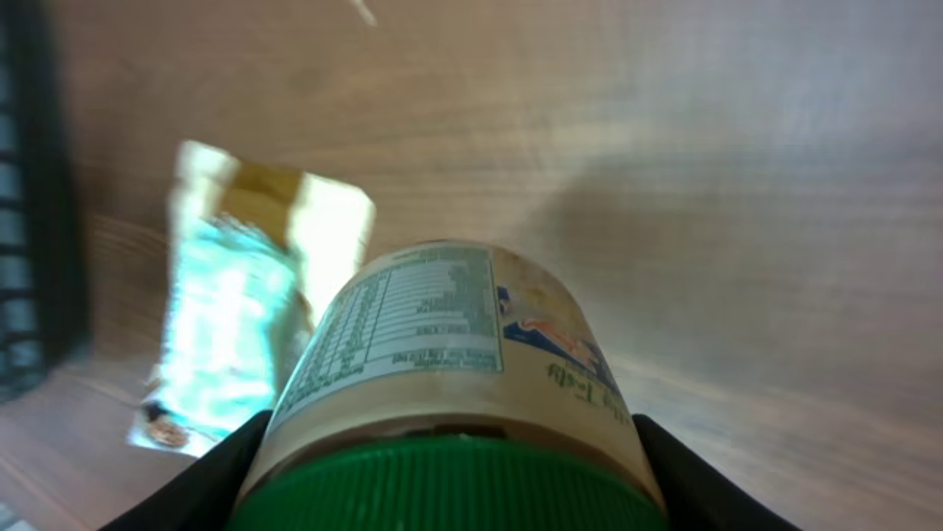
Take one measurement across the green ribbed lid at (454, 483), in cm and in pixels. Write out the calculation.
Actual span ≈ 5.0 cm
Opposite edges: (267, 483), (626, 483)
Span in the image = 626 - 267 = 359 px
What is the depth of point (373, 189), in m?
0.27
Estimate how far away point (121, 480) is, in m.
0.47
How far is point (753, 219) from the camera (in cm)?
19.2
